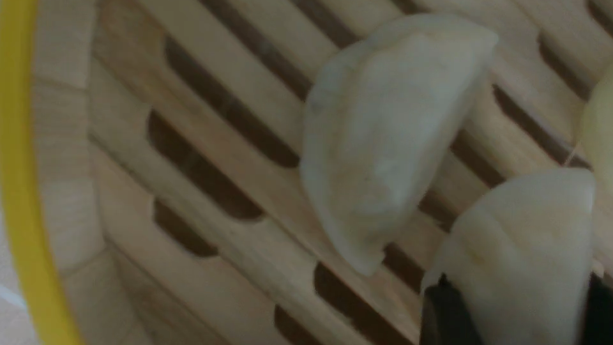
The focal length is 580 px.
Question: distance from camera to the point at (168, 301), in mm?
Answer: Approx. 134 millimetres.

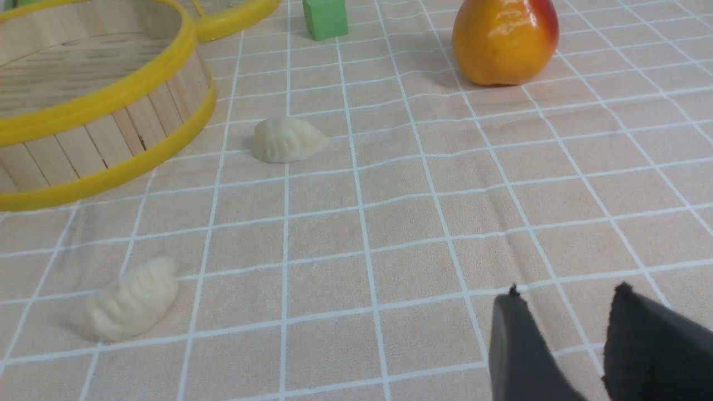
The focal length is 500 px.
Question: distance from camera to the point at (303, 29), in mm?
Answer: Approx. 529 millimetres.

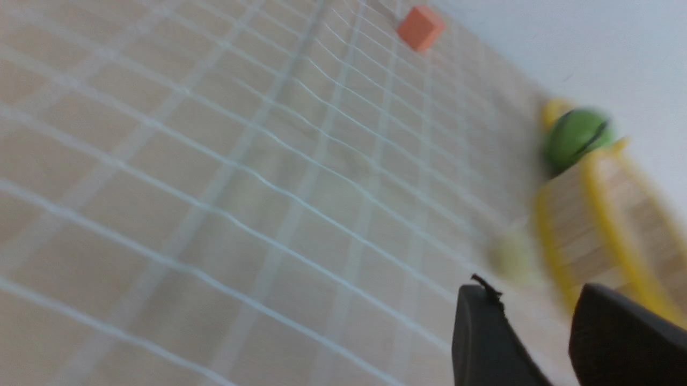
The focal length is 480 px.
Question: distance from camera to the point at (110, 331), in mm?
Answer: Approx. 179 millimetres.

